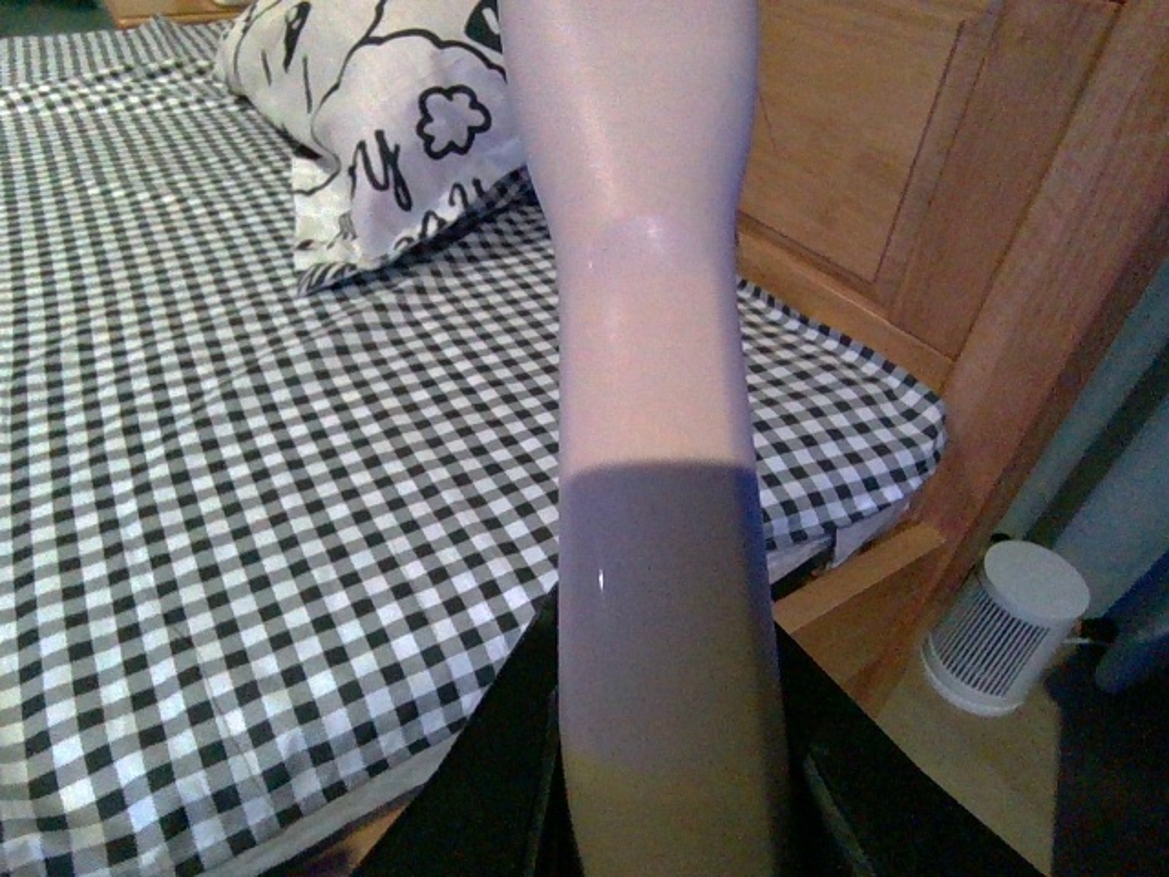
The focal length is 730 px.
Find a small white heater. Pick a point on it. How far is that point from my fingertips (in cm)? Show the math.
Where the fingertips would meet: at (640, 609), depth ≈ 10.0 cm
Small white heater: at (1001, 622), depth ≈ 92.0 cm
Ahead = object depth - fingertip depth = 92.0 - 10.0 = 82.0 cm
Right of the fingertips ≈ 52.6 cm
Down from the fingertips ≈ 20.3 cm
Total distance = √(ahead² + right² + down²) = √(82.0² + 52.6² + 20.3²) = 99.5 cm
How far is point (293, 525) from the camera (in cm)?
41.6
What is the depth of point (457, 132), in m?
0.638
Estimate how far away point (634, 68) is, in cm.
9.6
